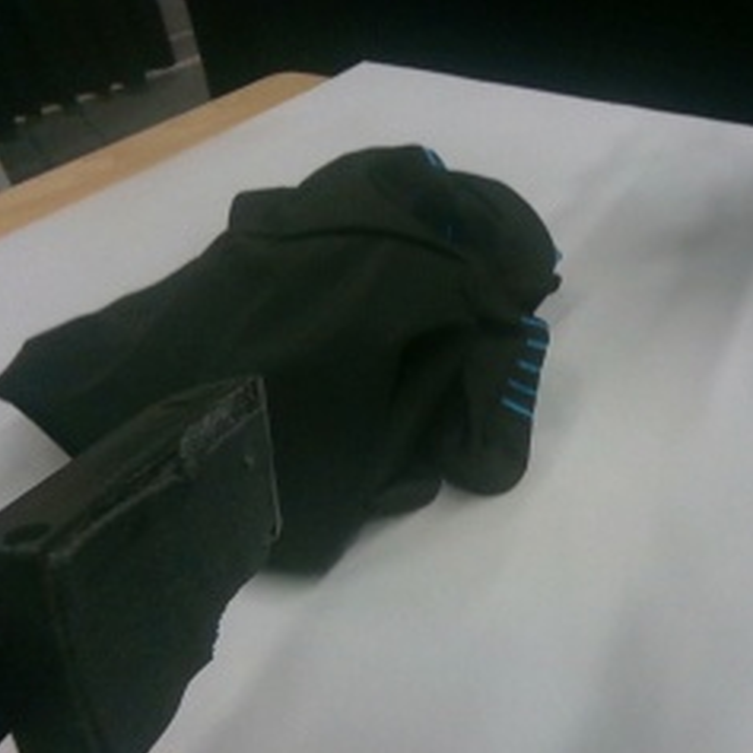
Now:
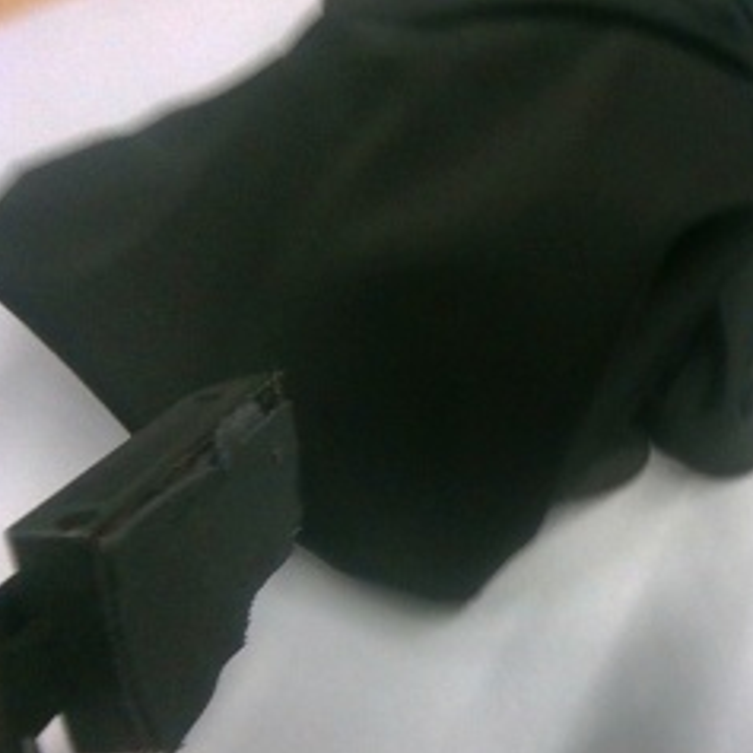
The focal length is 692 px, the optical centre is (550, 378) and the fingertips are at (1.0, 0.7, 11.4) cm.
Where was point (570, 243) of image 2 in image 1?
[355, 351]
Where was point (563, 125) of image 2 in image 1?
[354, 291]
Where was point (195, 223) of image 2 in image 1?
[145, 363]
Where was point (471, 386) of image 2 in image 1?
[312, 435]
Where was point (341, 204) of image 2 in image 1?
[234, 345]
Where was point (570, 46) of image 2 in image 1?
[360, 249]
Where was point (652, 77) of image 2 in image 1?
[402, 263]
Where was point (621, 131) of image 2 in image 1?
[383, 292]
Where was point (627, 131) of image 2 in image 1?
[387, 291]
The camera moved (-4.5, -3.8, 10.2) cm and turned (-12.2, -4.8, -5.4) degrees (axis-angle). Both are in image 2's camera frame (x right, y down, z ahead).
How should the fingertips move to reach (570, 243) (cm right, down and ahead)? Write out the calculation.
Same point in image 1: (355, 351)
Lens distortion: small
Without the rotation = (355, 351) rotated by (12.2, 4.8, 5.4) degrees = (421, 186)
Disparity in x = 421 - 570 = -149 px
Pixels from centre = 421 - 550 = -129 px
Depth = (focal length * move right - pixels from centre * move ahead) / disparity = (692 * (-4.5) - (-129) * 10.2) / (-149) = (-3114 - (-1315.8)) / (-149) = -1798.2 / (-149) = 12.1 cm
Right of the camera = (x - centre x) * depth / focal length = (570 - 550) * 12.1 / 692 = 0.3 cm
Down from the camera = (y - centre y) * depth / focal length = (243 - 378) * 12.1 / 692 = -2.4 cm
Offset = (right, down, depth) - fingertips = (0.3, -2.4, 12.1) - (1.0, 0.7, 11.4) = (-0.7, -3.1, 0.7) cm
If I closed now, would that point be between the fingertips? no
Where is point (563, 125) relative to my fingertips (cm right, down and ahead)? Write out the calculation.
Same point in image 1: (354, 291)
Lens distortion: small
Without the rotation = (354, 291) rotated by (12.2, 4.8, 5.4) degrees = (423, 122)
Disparity in x = 423 - 563 = -140 px
Pixels from centre = 423 - 550 = -127 px
Depth = (focal length * move right - pixels from centre * move ahead) / disparity = (692 * (-4.5) - (-127) * 10.2) / (-140) = (-3114 - (-1295.4)) / (-140) = -1818.6 / (-140) = 13.0 cm
Right of the camera = (x - centre x) * depth / focal length = (563 - 550) * 13.0 / 692 = 0.2 cm
Down from the camera = (y - centre y) * depth / focal length = (125 - 378) * 13.0 / 692 = -4.8 cm
Offset = (right, down, depth) - fingertips = (0.2, -4.8, 13.0) - (1.0, 0.7, 11.4) = (-0.8, -5.5, 1.6) cm
If I closed now, would that point be between the fingertips? no
